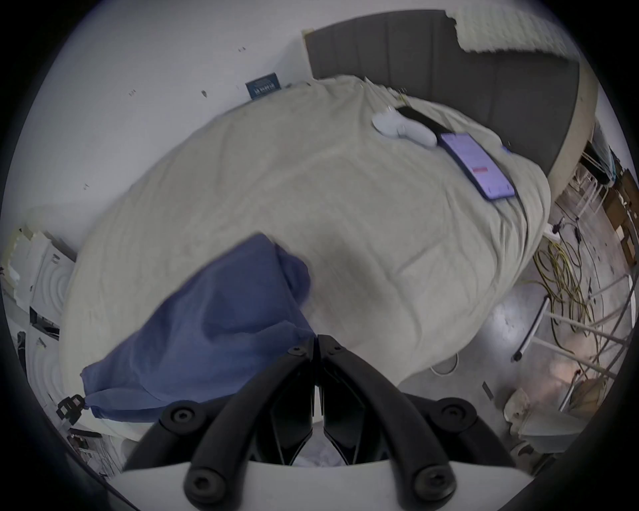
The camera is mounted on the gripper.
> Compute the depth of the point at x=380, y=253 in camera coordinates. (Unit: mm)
199 mm
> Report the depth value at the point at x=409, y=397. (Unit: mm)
54 mm
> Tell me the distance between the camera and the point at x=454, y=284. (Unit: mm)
169 mm
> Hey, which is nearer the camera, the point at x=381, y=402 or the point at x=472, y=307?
The point at x=381, y=402
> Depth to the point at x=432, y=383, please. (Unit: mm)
457 mm
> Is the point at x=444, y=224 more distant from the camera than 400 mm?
No
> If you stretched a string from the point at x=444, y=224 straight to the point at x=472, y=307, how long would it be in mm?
106 mm
